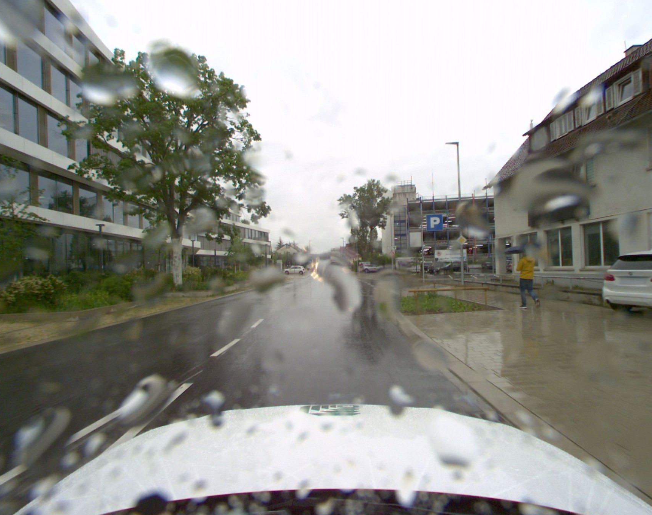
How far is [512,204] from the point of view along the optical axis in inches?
897

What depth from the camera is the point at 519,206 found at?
22.3 metres

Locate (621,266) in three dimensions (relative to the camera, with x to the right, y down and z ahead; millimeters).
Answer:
(7019, 232, 8811)

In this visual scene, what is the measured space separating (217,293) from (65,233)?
2105 centimetres

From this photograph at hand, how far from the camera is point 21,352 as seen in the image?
6.88m

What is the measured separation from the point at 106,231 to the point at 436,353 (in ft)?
127

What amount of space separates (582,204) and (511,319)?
10.9m

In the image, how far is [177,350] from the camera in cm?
2215

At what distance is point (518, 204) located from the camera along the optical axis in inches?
878

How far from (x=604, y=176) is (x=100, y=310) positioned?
781 inches

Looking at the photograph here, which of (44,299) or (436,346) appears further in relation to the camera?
(44,299)

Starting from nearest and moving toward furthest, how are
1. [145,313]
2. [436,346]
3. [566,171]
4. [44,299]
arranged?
1. [436,346]
2. [145,313]
3. [44,299]
4. [566,171]

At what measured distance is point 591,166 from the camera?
16.6 meters

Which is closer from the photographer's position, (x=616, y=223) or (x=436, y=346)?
(x=436, y=346)

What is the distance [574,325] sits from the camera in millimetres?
8051

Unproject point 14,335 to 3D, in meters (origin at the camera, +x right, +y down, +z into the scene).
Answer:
(-7.28, 1.81, 8.51)

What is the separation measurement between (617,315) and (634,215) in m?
7.37

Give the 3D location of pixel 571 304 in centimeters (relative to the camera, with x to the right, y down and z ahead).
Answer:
(778, 148, 1173)

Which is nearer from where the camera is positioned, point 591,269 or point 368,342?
point 368,342

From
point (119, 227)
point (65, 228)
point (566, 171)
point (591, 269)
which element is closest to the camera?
point (591, 269)

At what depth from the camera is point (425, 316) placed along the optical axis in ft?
35.0

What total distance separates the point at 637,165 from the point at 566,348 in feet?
39.0

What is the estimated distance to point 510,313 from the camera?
33.2 feet
